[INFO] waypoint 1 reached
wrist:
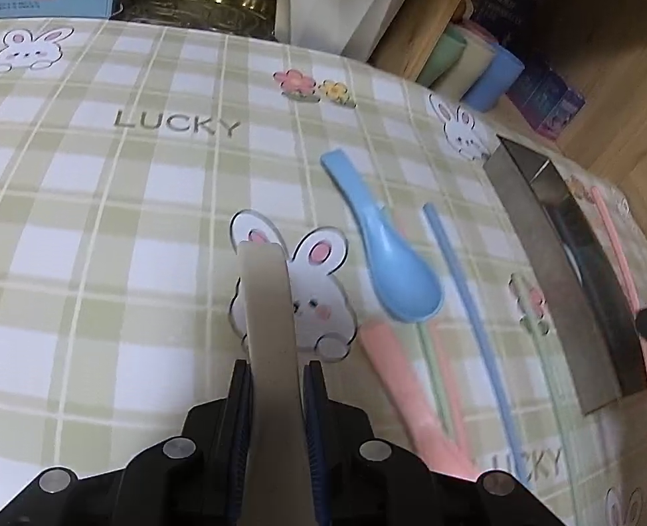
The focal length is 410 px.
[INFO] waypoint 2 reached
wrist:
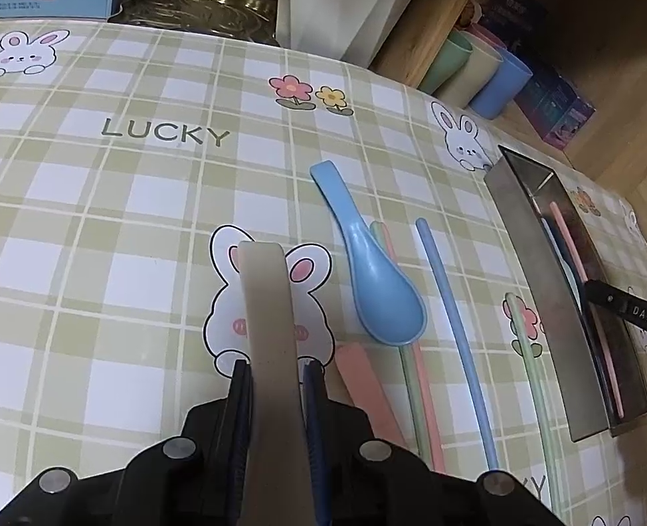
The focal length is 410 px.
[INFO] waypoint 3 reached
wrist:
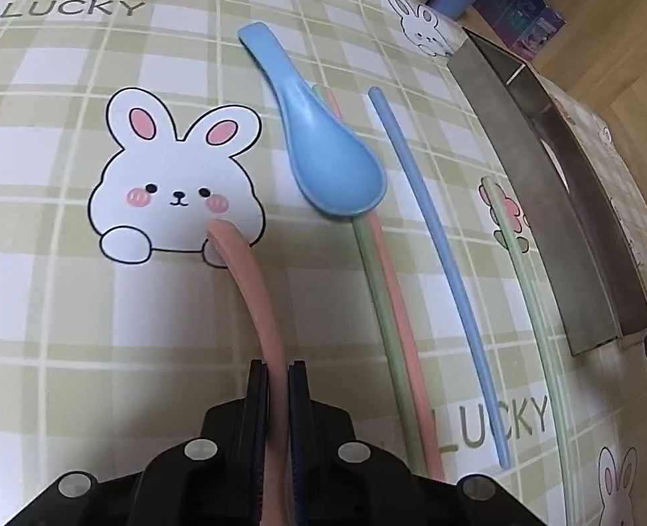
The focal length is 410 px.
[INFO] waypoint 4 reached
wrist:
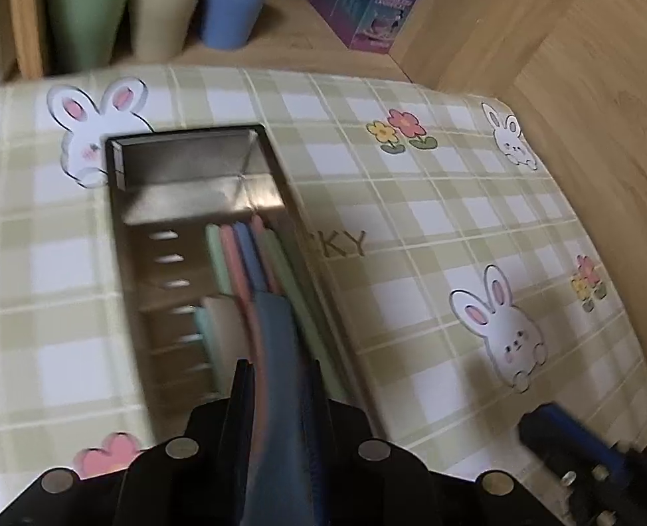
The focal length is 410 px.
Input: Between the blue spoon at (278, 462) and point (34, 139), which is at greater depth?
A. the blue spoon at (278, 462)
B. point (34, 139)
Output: B.
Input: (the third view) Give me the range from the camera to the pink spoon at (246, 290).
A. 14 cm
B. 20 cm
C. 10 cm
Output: A.
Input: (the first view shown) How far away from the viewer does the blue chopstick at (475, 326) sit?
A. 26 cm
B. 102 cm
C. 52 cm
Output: A.
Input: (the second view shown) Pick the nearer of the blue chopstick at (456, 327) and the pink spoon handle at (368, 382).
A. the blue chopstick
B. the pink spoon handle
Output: B.
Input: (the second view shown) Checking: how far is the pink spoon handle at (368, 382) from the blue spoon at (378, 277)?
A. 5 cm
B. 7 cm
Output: B.
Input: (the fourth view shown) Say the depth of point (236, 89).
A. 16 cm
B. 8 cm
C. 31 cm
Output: C.
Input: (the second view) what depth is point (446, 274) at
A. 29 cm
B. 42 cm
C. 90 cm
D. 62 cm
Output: A.
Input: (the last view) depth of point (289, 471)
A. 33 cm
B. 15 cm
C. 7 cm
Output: B.
